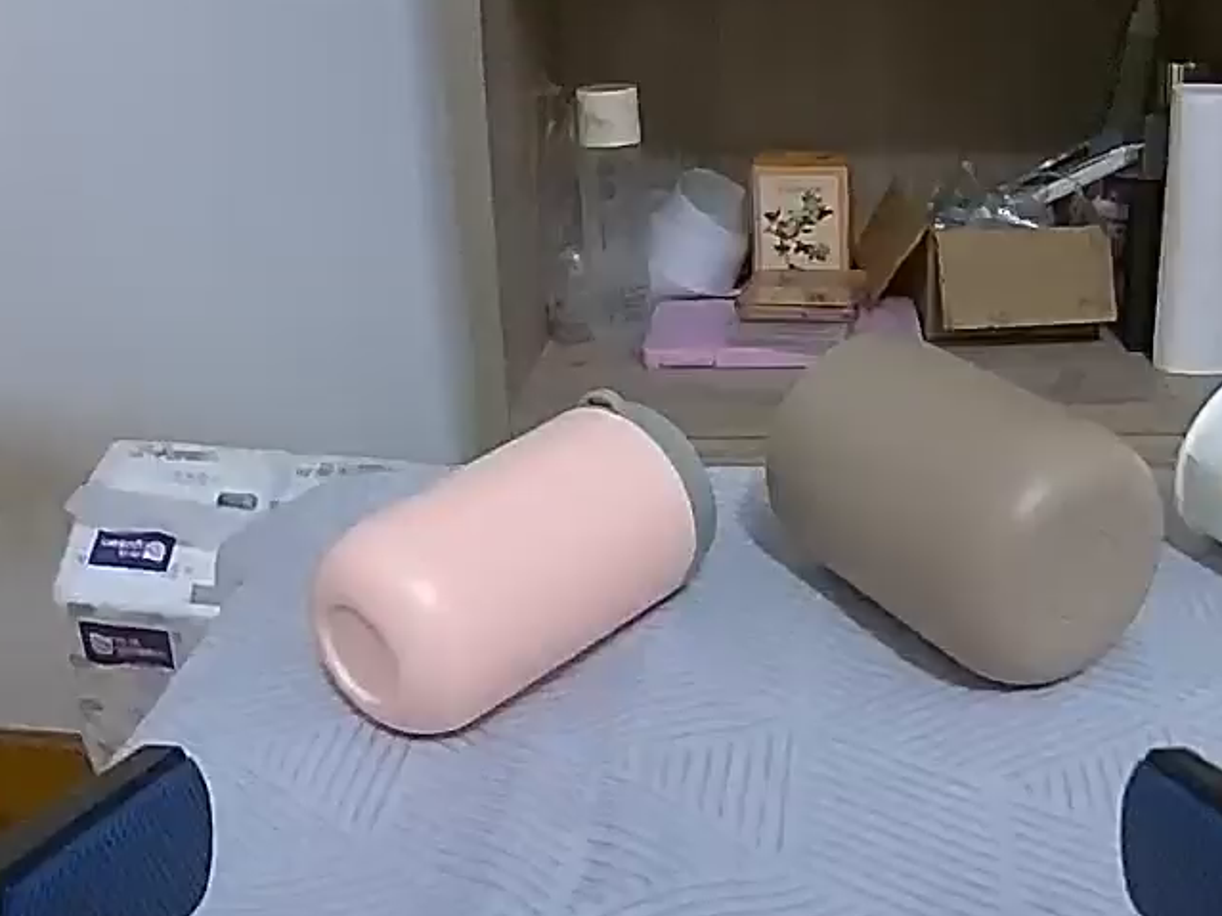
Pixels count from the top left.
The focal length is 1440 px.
[request] If someone blew on the taupe cup at pixel (964, 515) from the side facing the middle of the photo, which way would it drift in the image, right or left?
[reply] right
[request] To move the view from the pink cup at pixel (511, 568) over to the taupe cup at pixel (964, 515), should the frame pan left or right?
[reply] right
